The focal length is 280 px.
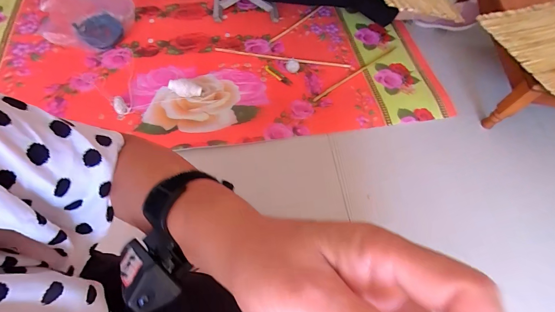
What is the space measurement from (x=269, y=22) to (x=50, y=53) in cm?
85.5

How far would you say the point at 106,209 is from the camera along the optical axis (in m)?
0.26

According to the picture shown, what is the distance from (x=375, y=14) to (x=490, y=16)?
39.1 centimetres

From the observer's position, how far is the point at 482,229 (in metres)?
1.01

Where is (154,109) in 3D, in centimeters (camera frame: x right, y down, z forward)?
(-41.0, -15.4, 91.7)

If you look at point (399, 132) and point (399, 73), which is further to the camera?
point (399, 73)

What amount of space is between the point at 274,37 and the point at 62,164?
3.545ft

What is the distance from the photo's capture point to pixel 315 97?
986mm

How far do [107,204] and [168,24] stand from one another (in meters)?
1.09

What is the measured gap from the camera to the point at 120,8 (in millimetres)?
1073

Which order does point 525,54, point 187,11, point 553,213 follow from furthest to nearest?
1. point 187,11
2. point 553,213
3. point 525,54

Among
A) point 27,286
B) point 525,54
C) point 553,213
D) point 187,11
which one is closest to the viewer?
point 27,286

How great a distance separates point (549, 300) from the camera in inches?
35.28

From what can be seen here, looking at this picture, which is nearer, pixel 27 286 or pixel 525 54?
pixel 27 286

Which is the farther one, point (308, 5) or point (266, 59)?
point (308, 5)

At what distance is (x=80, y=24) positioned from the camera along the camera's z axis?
3.280 feet

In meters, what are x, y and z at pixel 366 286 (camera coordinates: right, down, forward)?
(0.038, 0.055, 0.117)

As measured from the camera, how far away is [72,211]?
252 millimetres

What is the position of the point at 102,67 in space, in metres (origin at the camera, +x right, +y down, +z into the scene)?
(-0.609, -0.307, 0.960)

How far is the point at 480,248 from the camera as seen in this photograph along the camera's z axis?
1008 millimetres

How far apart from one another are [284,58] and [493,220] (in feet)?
3.21

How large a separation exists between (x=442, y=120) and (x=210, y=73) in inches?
33.43

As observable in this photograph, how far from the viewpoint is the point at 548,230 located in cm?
93.3
